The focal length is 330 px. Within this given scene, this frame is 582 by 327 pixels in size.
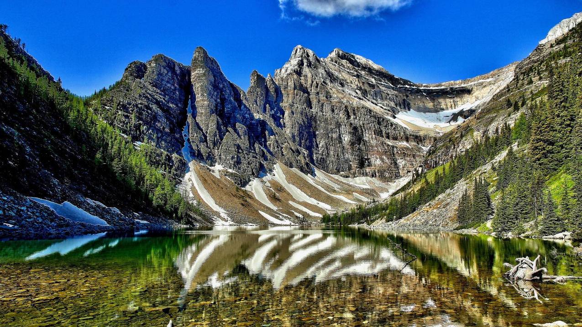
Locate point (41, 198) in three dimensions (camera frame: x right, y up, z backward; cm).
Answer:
(-3997, -555, -5303)

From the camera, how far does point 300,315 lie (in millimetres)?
14258

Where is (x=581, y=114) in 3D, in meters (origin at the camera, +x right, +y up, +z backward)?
(52.83, 8.96, -60.19)

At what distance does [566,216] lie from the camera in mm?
46500

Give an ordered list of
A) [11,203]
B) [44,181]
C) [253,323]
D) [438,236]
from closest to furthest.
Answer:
1. [253,323]
2. [11,203]
3. [44,181]
4. [438,236]

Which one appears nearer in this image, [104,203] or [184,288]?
[184,288]

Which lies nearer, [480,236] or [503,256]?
[503,256]

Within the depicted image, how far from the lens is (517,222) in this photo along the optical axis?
5959 centimetres

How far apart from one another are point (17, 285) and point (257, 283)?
13314 millimetres

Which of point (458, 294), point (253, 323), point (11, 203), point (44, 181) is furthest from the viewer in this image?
point (44, 181)

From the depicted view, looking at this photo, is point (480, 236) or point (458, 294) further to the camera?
point (480, 236)

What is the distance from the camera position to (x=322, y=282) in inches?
874

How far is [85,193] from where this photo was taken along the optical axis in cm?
6938

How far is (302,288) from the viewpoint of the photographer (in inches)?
797

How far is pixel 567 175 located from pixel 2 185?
294ft

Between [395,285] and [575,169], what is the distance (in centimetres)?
4930

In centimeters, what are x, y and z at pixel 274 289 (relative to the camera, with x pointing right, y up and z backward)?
(-98, -754, -1981)

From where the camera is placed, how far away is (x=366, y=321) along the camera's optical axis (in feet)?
43.3

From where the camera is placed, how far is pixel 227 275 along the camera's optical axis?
2431 centimetres

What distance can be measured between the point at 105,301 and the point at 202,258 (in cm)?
1926

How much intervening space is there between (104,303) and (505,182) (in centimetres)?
8620

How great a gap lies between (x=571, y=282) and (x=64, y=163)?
272 feet

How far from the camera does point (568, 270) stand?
74.6 feet
